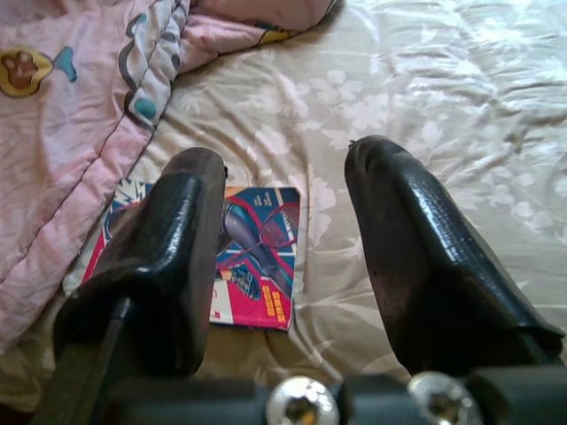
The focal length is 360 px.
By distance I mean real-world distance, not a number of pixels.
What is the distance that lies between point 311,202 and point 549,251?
0.831 feet

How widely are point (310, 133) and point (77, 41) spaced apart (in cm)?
33.7

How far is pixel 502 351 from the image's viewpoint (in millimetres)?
62

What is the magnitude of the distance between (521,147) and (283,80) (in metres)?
0.331

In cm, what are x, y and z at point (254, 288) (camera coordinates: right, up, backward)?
(-2.6, -7.7, -34.6)

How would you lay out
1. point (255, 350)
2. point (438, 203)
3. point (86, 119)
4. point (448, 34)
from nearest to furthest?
point (438, 203) < point (255, 350) < point (86, 119) < point (448, 34)

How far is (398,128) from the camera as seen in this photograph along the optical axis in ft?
1.525

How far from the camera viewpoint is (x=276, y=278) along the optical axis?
0.349 meters

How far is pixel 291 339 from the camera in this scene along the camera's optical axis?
331 mm

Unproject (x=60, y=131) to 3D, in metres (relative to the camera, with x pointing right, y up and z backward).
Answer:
(-0.258, 0.091, -0.414)

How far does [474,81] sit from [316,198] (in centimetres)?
31.7

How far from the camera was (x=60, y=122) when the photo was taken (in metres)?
0.418

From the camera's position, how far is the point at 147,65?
0.471m

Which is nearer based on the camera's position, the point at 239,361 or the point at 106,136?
the point at 239,361

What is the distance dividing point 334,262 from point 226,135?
0.729 feet

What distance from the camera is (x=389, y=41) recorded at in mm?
574

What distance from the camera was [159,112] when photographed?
0.474 meters

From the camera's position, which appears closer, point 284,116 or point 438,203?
point 438,203

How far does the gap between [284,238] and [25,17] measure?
0.610m

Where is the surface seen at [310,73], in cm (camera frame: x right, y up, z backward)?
(4.4, 20.6, -53.4)

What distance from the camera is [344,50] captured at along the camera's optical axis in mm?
561

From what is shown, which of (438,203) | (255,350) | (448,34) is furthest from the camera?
(448,34)
